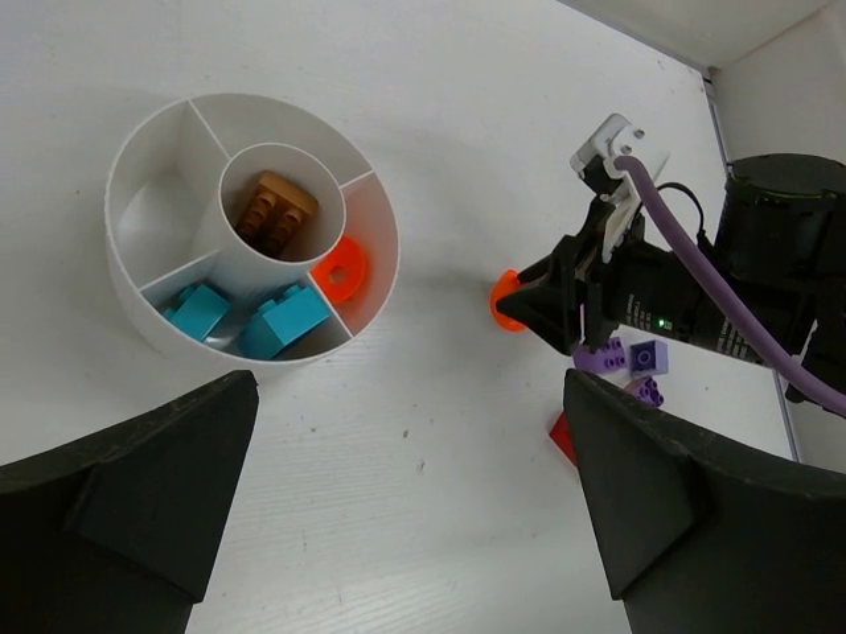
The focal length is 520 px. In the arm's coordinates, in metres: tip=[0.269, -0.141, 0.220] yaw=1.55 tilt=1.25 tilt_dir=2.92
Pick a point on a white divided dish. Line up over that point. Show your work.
White divided dish: pixel (183, 171)
Where the gripper would land: (244, 439)
Offset right in the image ≈ -0.059 m
Offset up in the image ≈ 0.149 m
Image right, in the arm's axes = (cos(yaw), sin(yaw)) = (cos(1.55), sin(1.55)) = (0.021, 1.000)
Image up, in the arm's axes = (-sin(yaw), cos(yaw)) = (-1.000, 0.021)
Move = offset right × image right + offset up × image up = -0.059 × (0.021, 1.000) + 0.149 × (-1.000, 0.021) = (-0.150, -0.056) m
New position = tip + move = (0.269, -0.141) + (-0.150, -0.056) = (0.119, -0.197) m
Length of the move = √((-0.150)² + (-0.056)²) = 0.160 m
Already lined up (within 0.02 m)? 0.160 ≥ 0.02, so no
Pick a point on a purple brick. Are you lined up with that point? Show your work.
Purple brick: pixel (610, 359)
Where the gripper would land: (244, 439)
Offset right in the image ≈ 0.321 m
Offset up in the image ≈ 0.084 m
Image right, in the arm's axes = (cos(yaw), sin(yaw)) = (cos(1.55), sin(1.55)) = (0.021, 1.000)
Image up, in the arm's axes = (-sin(yaw), cos(yaw)) = (-1.000, 0.021)
Move = offset right × image right + offset up × image up = 0.321 × (0.021, 1.000) + 0.084 × (-1.000, 0.021) = (-0.077, 0.323) m
New position = tip + move = (0.269, -0.141) + (-0.077, 0.323) = (0.192, 0.182) m
Length of the move = √((-0.077)² + 0.323²) = 0.332 m
Lined up (within 0.02 m)? 0.332 ≥ 0.02, so no
